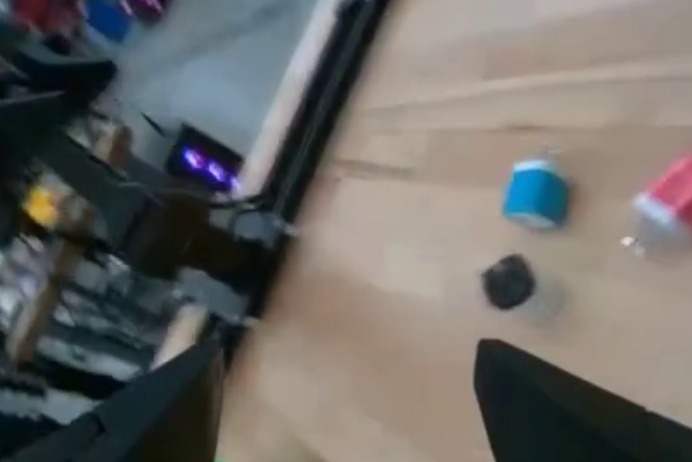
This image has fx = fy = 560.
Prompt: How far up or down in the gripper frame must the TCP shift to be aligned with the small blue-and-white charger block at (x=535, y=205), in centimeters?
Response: 2.8 cm down

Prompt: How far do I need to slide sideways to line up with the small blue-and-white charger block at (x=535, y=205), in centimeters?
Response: 13.0 cm to the right

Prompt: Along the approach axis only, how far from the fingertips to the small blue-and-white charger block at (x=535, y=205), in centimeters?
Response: Around 23.8 cm

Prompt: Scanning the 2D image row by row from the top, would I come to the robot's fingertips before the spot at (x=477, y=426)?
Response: Yes

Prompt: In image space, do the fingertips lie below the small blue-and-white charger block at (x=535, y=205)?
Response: Yes

